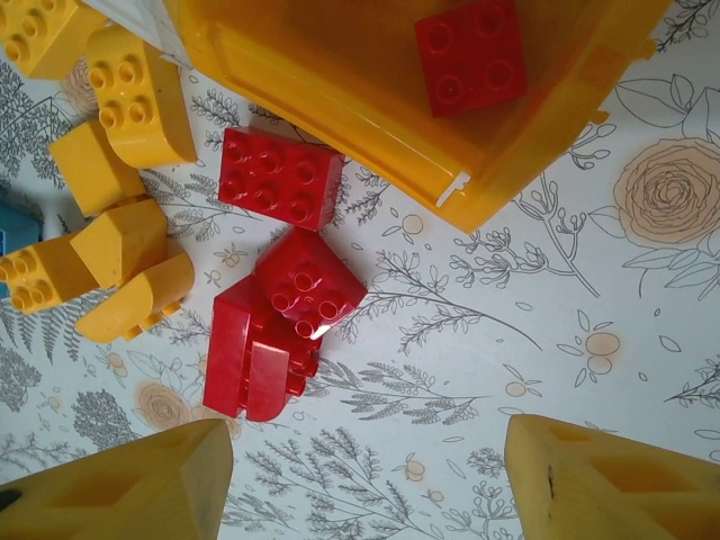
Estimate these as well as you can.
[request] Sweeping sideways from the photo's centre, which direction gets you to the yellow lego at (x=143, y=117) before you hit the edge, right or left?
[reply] Left.
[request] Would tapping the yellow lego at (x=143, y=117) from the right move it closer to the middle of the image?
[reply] No.
